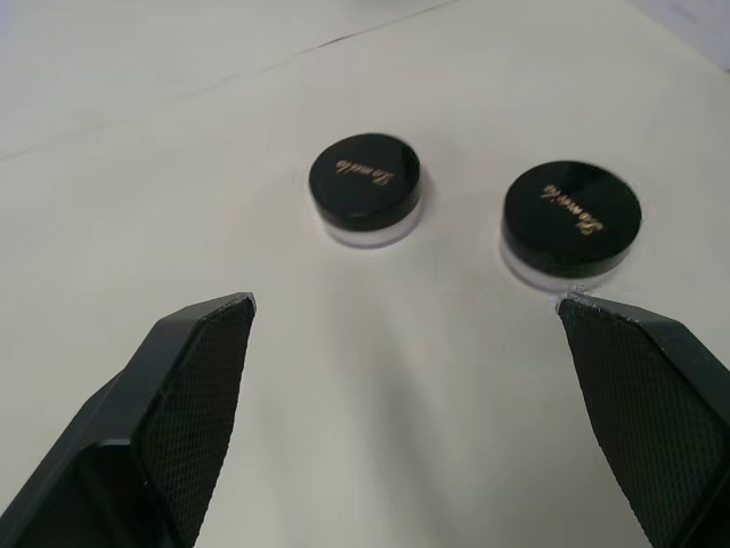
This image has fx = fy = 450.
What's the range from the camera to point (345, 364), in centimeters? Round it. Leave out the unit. 18
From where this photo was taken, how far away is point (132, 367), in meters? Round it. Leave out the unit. 0.06
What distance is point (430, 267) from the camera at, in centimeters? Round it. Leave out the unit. 20
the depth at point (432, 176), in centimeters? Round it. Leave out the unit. 23
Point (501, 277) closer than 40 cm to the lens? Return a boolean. True
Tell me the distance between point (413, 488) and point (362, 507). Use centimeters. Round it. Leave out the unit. 2
